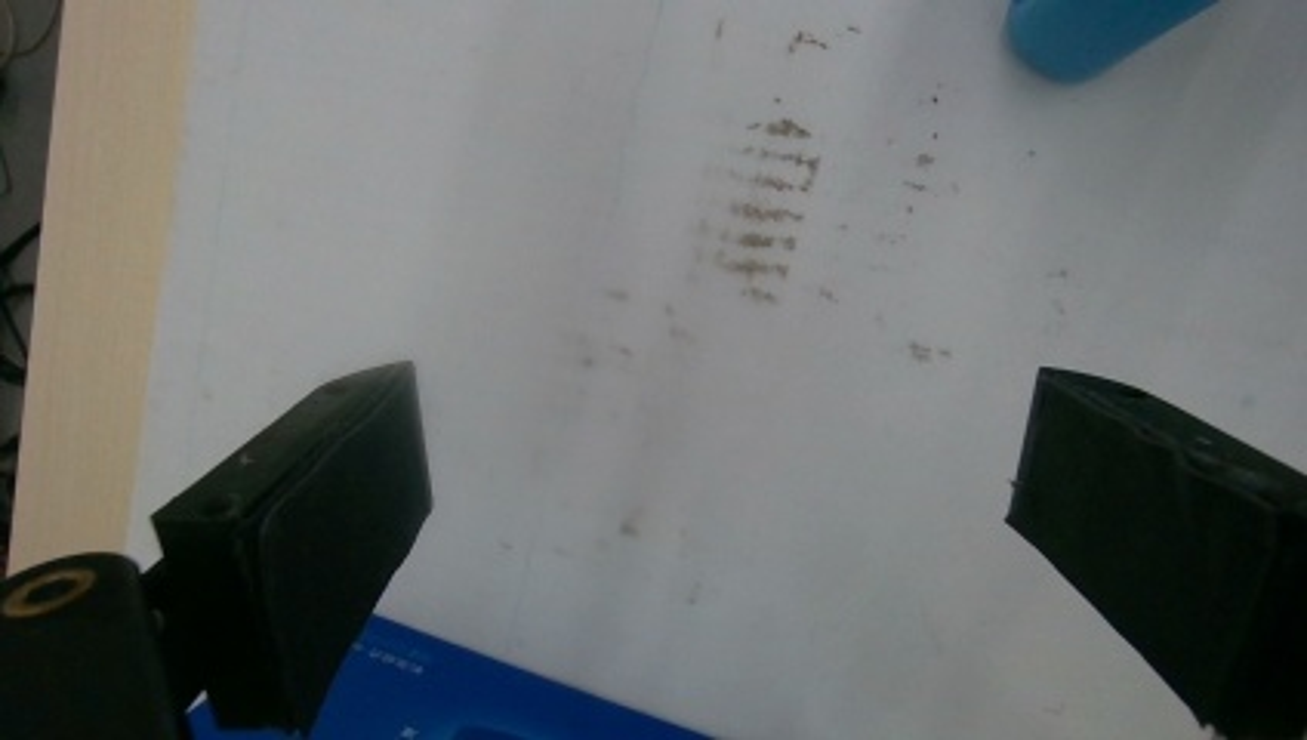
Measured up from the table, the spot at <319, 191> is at 0 cm.
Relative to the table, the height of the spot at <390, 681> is 4 cm.
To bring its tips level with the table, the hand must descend 17 cm.
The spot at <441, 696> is 3 cm above the table.
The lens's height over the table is 28 cm.
